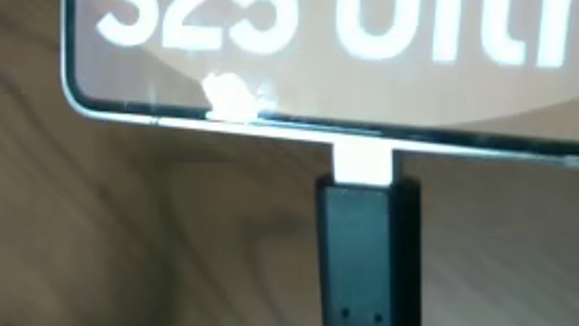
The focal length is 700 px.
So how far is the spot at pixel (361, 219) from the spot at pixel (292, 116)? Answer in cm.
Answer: The actual distance between the spot at pixel (361, 219) and the spot at pixel (292, 116) is close to 1.6 cm.
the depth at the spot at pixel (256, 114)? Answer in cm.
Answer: From where the picture was taken, the spot at pixel (256, 114) is about 8.4 cm away.
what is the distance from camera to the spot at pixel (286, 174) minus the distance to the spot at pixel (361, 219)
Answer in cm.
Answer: Compared with the spot at pixel (361, 219), the spot at pixel (286, 174) is farther from the lens by 31.3 cm.
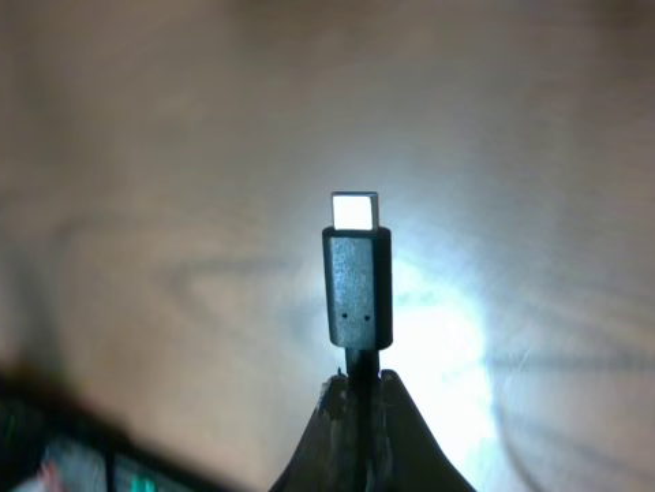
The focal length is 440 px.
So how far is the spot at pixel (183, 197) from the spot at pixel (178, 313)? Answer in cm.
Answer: The actual distance between the spot at pixel (183, 197) and the spot at pixel (178, 313) is close to 8.7 cm.
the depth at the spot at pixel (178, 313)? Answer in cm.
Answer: From where the picture was taken, the spot at pixel (178, 313) is about 32.4 cm away.
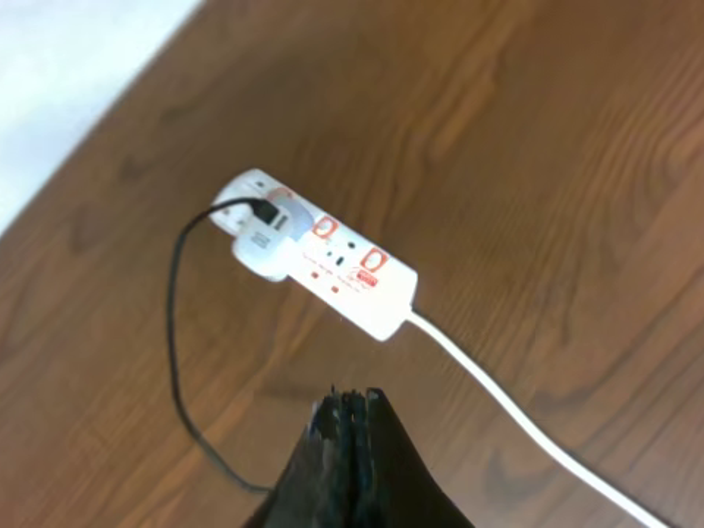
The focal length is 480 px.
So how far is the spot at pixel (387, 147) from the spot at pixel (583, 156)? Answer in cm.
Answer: The actual distance between the spot at pixel (387, 147) and the spot at pixel (583, 156) is close to 17.3 cm.
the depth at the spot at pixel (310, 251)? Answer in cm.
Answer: From where the picture was taken, the spot at pixel (310, 251) is about 41.8 cm away.
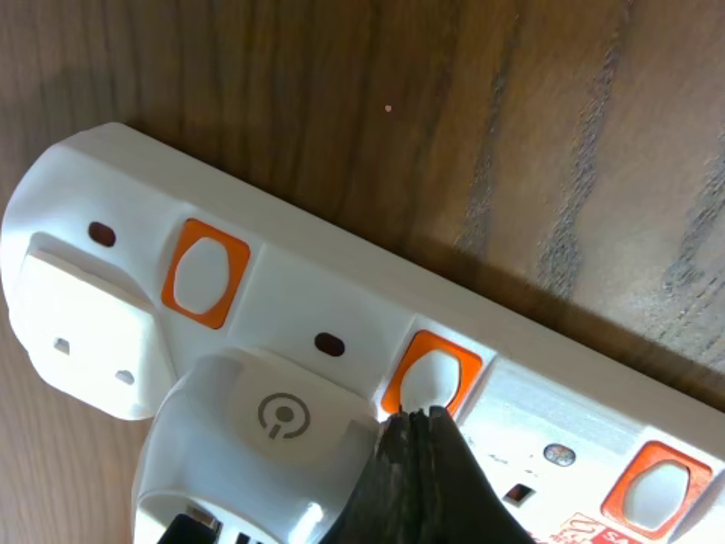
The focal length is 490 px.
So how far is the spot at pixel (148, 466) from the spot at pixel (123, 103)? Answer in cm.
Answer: The actual distance between the spot at pixel (148, 466) and the spot at pixel (123, 103) is close to 8.2 cm.
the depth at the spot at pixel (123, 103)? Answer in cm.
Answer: From where the picture was taken, the spot at pixel (123, 103) is about 12.0 cm away.
